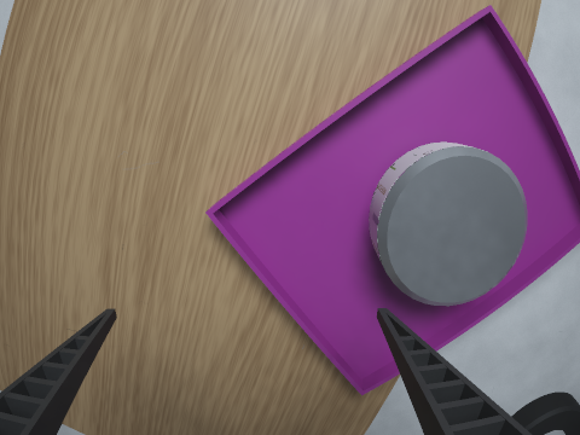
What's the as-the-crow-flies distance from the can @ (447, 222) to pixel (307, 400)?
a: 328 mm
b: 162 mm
b
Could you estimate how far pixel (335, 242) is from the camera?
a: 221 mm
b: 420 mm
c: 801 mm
a
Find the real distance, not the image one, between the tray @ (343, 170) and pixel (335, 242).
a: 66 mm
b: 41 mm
b
